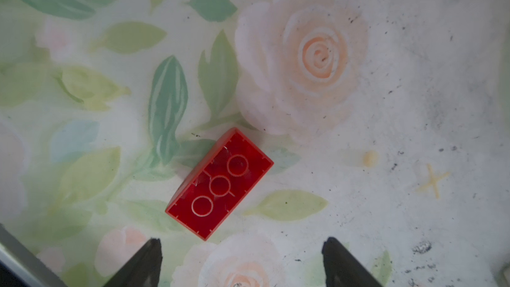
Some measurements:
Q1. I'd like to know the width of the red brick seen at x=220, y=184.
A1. 1.3 inches

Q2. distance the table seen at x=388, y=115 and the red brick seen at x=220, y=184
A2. 5.1 inches

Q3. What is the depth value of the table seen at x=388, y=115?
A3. 6.0 inches

